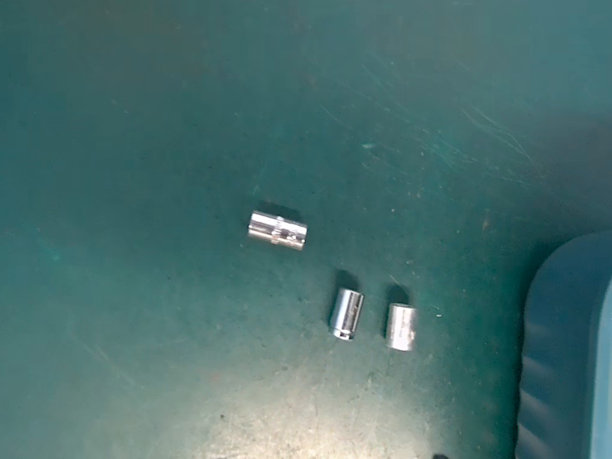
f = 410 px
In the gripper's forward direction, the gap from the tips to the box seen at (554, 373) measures 5.9 cm.
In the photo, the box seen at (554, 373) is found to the right of the gripper.
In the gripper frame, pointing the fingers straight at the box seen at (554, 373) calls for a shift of 9.1 cm right and 4.1 cm down.
